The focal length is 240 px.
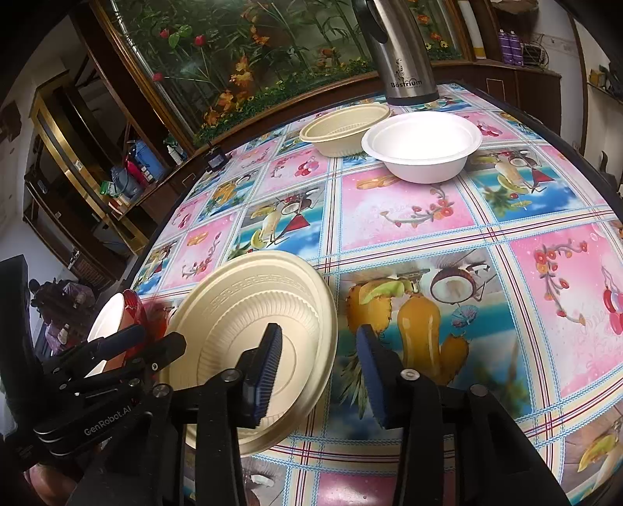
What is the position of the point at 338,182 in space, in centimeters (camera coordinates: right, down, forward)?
(2.6, -10.4, 27.9)

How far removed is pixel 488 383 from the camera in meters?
0.099

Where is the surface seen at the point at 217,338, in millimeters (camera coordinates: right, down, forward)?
(-84, 59, 184)

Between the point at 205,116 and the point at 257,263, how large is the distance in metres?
1.523

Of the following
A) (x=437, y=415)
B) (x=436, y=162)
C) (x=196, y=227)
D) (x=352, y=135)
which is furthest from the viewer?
(x=196, y=227)

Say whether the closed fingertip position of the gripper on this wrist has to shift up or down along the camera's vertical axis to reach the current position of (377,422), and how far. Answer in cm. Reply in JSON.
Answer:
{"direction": "down", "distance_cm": 5.1}

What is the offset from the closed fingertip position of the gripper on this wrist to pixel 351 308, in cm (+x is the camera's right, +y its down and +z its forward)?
(2.3, -0.7, 4.1)

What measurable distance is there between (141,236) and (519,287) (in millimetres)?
2465

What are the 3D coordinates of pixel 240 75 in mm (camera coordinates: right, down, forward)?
(-419, -1040, 932)

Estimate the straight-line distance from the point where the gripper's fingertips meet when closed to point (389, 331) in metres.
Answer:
0.049

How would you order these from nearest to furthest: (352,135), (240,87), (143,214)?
(352,135) < (240,87) < (143,214)

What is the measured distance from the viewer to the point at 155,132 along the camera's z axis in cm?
119.7

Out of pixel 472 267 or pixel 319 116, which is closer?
pixel 472 267

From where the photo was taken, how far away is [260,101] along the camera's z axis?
3.578 ft

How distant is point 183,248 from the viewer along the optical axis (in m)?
0.358

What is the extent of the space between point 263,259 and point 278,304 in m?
0.038

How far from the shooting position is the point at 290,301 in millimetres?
181

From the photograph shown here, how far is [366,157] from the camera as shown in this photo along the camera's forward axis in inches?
11.76

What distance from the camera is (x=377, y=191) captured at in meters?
0.242

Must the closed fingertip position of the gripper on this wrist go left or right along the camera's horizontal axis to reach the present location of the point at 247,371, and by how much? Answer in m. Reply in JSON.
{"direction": "left", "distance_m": 0.028}

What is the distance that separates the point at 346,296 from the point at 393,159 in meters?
0.127

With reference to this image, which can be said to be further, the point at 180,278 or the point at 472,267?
the point at 180,278

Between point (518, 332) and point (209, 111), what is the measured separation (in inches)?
64.63

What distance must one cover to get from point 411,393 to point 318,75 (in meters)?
1.406

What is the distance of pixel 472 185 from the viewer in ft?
0.632

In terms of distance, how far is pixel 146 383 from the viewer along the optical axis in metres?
0.096

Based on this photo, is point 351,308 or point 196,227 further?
point 196,227
